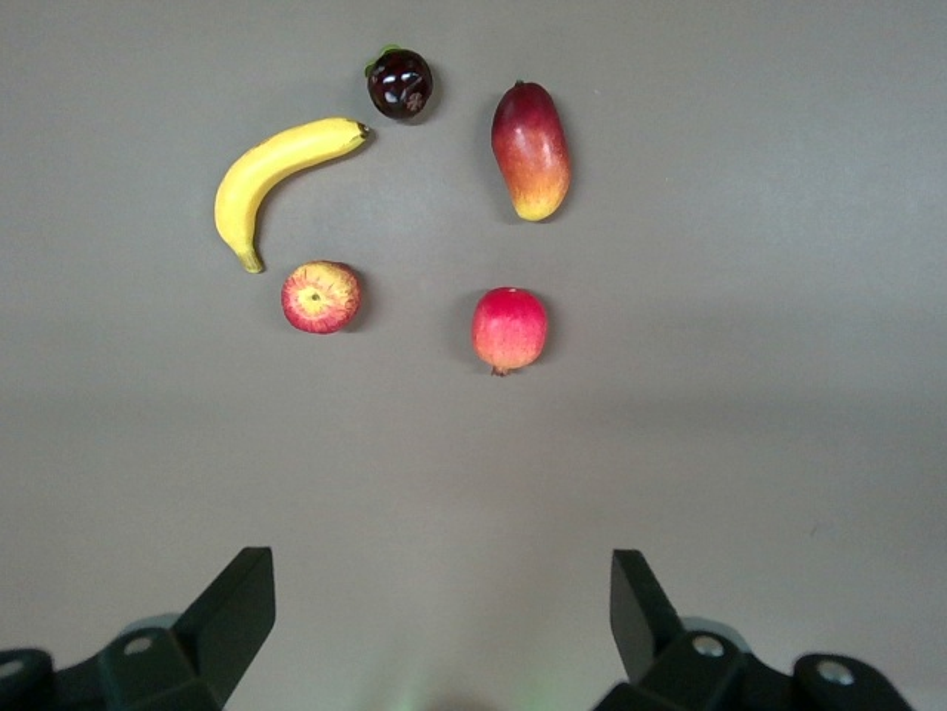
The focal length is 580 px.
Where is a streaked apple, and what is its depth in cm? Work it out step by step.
Location: (320, 289)
Edge pixels: (281, 297), (360, 297)
Size in pixels = 360 - 281 = 79 px
Real size ≈ 7.4 cm
Distance = focal length · real size / size in pixels = 580 · 7.4 / 79 = 54.3 cm
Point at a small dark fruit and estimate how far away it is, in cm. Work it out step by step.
Location: (400, 77)
Edge pixels: (375, 106), (422, 59)
Size in pixels = √((422 - 375)² + (106 - 59)²) = 66 px
Real size ≈ 6.0 cm
Distance = focal length · real size / size in pixels = 580 · 6.0 / 66 = 52.7 cm
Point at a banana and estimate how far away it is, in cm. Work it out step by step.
Location: (304, 147)
Edge pixels: (226, 243), (325, 119)
Size in pixels = √((325 - 226)² + (243 - 119)²) = 159 px
Real size ≈ 15.8 cm
Distance = focal length · real size / size in pixels = 580 · 15.8 / 159 = 57.6 cm
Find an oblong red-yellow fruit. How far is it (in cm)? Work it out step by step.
Location: (527, 137)
Edge pixels: (512, 88), (550, 214)
Size in pixels = √((550 - 512)² + (214 - 88)²) = 132 px
Real size ≈ 11.7 cm
Distance = focal length · real size / size in pixels = 580 · 11.7 / 132 = 51.4 cm
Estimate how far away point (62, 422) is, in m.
0.661
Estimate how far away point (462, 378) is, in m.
0.617
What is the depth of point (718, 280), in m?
0.577
